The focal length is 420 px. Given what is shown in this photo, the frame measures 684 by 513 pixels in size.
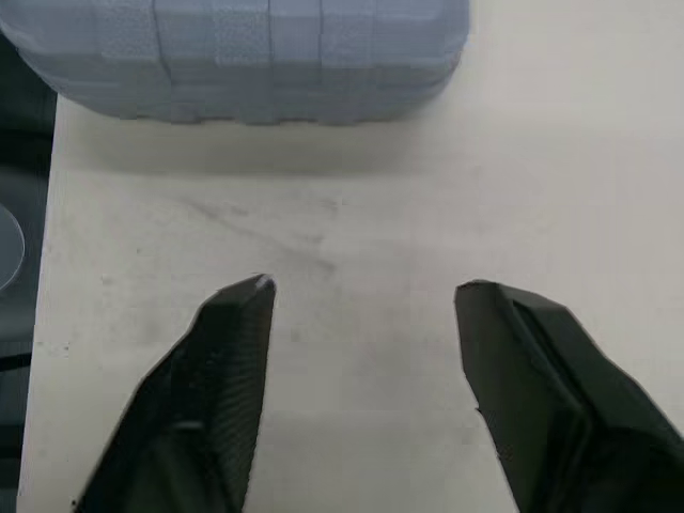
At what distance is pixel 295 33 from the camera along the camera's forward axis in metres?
0.098

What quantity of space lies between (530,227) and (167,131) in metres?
0.121

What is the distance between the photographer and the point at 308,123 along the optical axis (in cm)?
13.3

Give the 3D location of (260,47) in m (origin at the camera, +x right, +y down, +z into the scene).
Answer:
(-0.019, -0.052, 0.099)

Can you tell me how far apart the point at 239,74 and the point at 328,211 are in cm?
4.7

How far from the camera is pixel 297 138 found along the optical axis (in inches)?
5.23

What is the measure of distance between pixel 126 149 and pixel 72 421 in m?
0.084

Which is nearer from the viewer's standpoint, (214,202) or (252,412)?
(252,412)

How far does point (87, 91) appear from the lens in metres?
0.113

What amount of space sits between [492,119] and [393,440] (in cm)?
10.6

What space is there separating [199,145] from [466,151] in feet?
0.283

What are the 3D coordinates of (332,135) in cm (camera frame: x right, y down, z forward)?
(-0.2, -4.1, 13.4)

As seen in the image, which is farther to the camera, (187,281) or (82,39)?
(187,281)

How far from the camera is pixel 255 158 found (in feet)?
0.432

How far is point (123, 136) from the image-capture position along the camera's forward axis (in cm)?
12.9

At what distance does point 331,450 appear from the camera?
4.61 inches

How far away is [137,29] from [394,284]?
9.6 centimetres

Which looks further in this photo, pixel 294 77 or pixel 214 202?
pixel 214 202

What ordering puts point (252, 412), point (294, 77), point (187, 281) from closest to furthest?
point (252, 412)
point (294, 77)
point (187, 281)

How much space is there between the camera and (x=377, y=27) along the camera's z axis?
3.93 inches

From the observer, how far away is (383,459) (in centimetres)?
11.4

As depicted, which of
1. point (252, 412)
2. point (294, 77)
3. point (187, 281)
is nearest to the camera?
point (252, 412)

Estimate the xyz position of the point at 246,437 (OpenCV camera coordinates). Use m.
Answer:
(-0.017, 0.031, 0.074)
